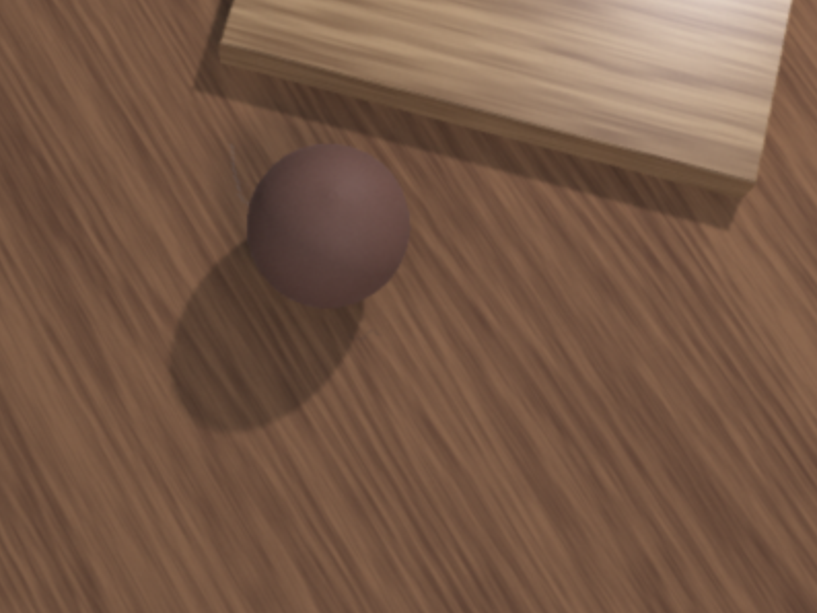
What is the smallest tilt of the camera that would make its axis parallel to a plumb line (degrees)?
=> 19°
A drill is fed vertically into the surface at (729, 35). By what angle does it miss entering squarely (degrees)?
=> 0°
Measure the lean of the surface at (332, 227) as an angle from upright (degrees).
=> 68°
